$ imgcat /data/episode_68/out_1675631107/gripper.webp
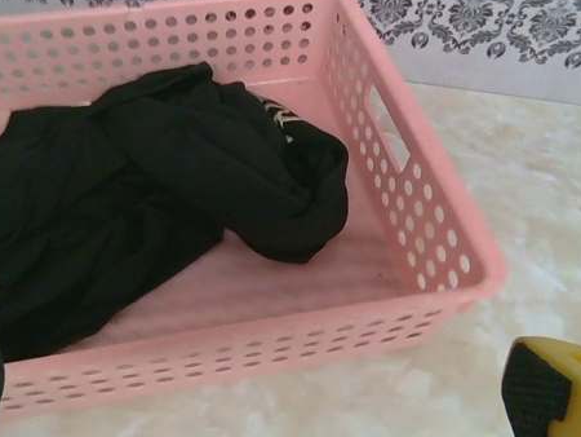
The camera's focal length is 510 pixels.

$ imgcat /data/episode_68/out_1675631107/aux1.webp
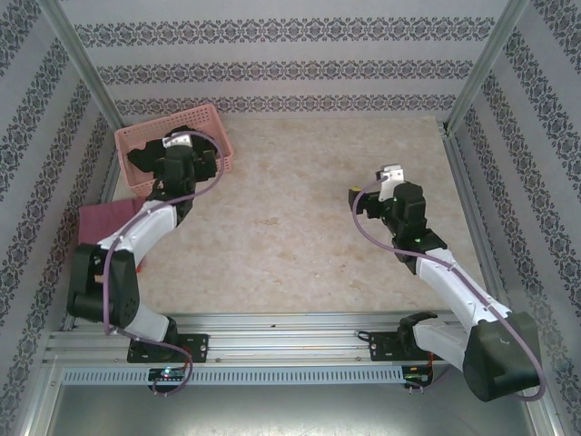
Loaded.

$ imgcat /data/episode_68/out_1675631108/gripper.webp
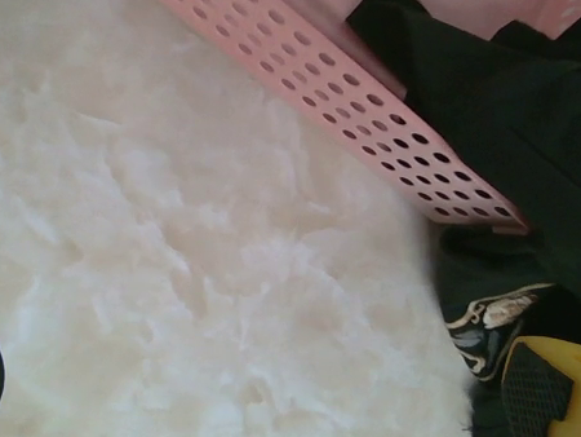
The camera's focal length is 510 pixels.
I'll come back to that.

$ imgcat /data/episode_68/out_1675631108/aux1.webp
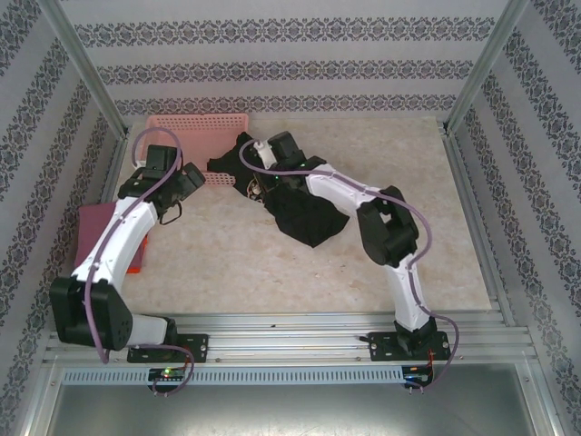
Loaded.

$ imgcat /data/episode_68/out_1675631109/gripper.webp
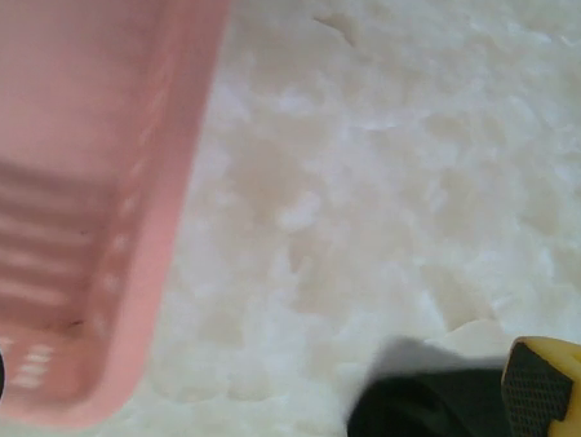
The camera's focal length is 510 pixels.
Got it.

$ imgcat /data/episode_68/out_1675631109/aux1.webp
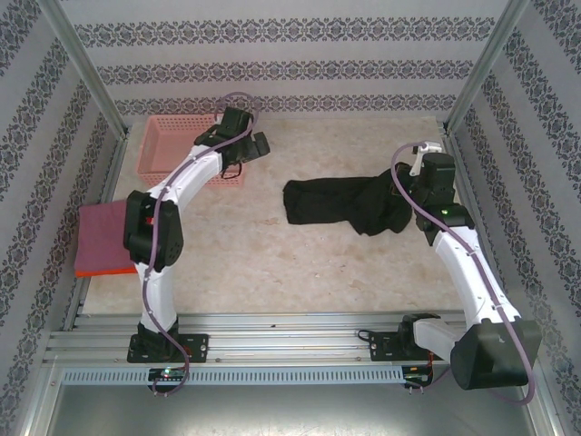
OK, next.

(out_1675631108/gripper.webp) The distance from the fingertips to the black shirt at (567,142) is 19 cm.
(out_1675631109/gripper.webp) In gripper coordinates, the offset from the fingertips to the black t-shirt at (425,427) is 8 cm right, 15 cm down and 10 cm forward.
